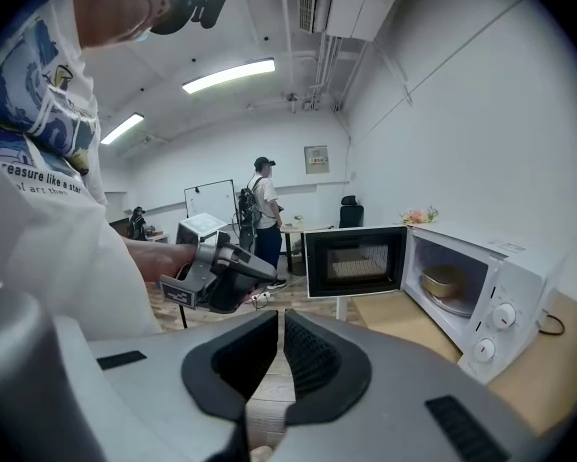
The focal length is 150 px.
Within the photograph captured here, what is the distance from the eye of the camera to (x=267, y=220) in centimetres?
183.8

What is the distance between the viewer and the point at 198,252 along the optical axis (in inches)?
7.65

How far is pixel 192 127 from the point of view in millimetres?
2541

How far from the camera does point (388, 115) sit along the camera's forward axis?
4.429ft

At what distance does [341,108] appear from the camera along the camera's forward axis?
2489mm

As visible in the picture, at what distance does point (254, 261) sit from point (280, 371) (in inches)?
41.32

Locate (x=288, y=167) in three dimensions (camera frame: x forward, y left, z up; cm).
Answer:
(277.2, -0.6, 121.3)

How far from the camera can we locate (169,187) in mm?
2821

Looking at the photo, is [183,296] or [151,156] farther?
[151,156]

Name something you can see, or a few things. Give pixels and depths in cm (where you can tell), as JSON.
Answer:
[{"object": "microwave", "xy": [476, 285]}, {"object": "person", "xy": [263, 219], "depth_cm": 183.9}]

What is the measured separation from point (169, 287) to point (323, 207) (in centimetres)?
291.1

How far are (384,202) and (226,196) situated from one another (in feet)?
8.812

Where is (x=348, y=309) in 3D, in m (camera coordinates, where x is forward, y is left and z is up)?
(1.358, -0.603, -0.778)

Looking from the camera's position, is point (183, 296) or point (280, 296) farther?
point (280, 296)

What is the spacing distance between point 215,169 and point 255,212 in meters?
1.762

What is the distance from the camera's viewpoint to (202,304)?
196mm

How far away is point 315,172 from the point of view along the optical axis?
278.4cm

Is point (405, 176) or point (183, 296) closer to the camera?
point (183, 296)
